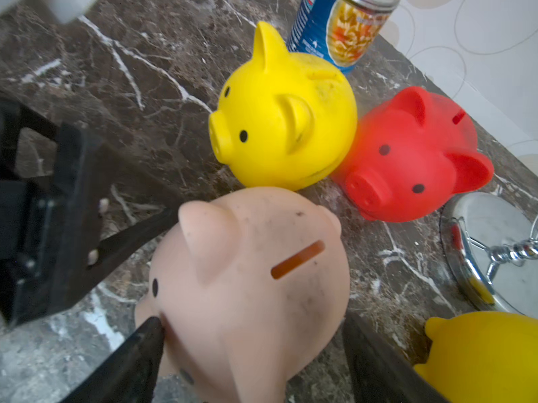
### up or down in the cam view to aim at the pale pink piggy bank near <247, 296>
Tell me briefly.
Up, as the camera sees it.

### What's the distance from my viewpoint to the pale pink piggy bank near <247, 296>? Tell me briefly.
Looks like 86 mm.

